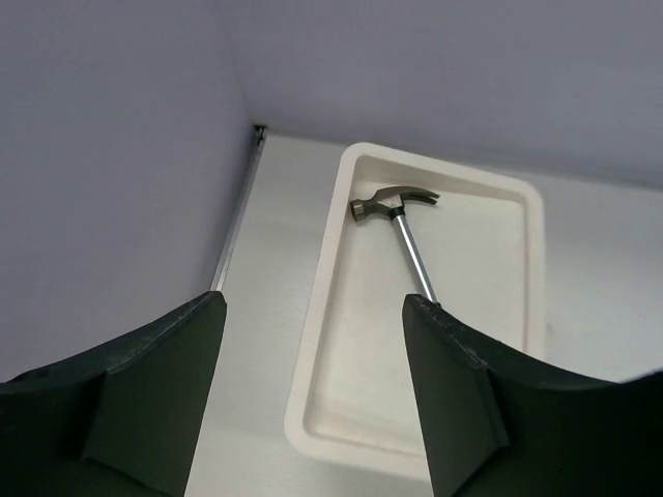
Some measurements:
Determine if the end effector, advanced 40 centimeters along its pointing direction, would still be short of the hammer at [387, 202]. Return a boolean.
false
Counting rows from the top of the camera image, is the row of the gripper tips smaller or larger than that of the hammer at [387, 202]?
larger
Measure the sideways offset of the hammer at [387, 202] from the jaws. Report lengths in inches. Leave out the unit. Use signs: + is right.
2.4
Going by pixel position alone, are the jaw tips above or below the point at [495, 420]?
above
